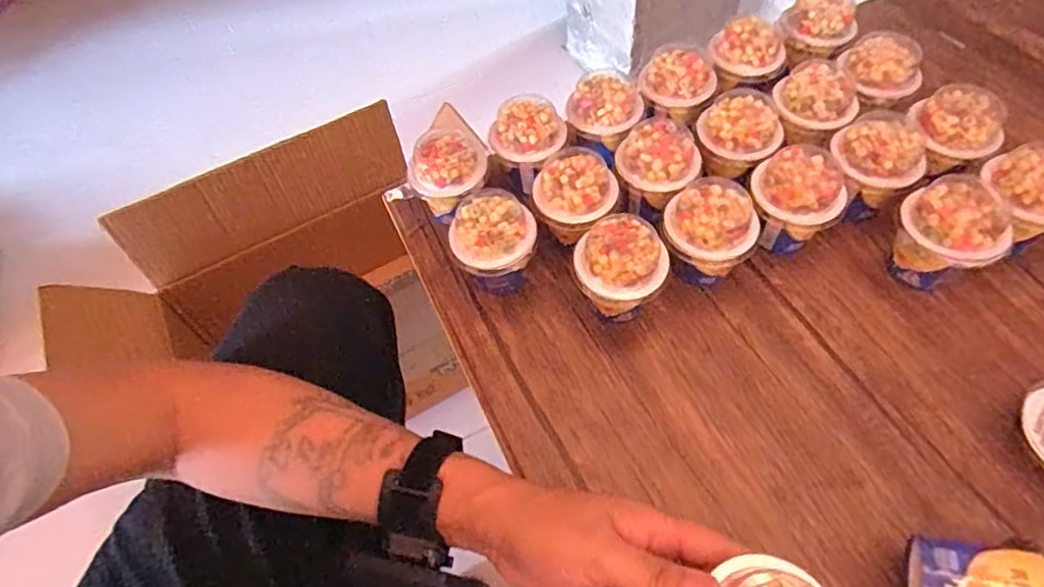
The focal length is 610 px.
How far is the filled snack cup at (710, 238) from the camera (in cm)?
49.0
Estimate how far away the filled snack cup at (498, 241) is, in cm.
50.4
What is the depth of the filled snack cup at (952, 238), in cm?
46.7
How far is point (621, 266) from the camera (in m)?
0.449
